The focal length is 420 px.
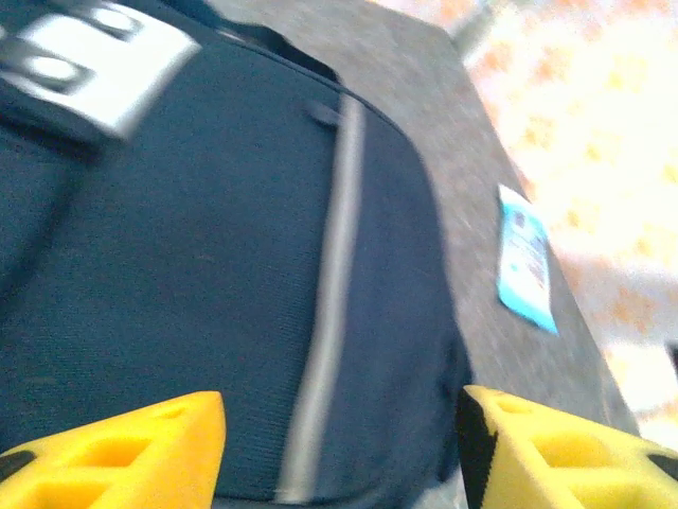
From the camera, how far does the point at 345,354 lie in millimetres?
184

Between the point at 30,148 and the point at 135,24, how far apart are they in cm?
11.0

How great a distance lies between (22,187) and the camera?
155 millimetres

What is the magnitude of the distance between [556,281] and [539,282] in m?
0.064

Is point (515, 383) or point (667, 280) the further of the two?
point (667, 280)

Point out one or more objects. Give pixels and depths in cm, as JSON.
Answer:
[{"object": "bag", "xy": [213, 266], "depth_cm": 17.8}]

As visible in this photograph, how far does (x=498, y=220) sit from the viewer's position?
521mm

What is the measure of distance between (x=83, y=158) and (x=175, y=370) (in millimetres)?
95

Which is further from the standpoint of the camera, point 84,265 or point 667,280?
point 667,280

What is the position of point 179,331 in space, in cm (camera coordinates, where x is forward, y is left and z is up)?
(16.2, 6.0, -3.0)

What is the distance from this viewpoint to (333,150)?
0.236 m

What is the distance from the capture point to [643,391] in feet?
1.820

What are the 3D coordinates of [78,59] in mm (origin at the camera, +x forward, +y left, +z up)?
(198, 122, 94)

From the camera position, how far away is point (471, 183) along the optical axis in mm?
518

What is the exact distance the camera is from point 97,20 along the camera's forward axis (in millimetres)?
220

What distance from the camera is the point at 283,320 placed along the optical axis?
7.09 inches

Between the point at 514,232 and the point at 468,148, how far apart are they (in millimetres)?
128

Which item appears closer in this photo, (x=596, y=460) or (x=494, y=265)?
(x=596, y=460)
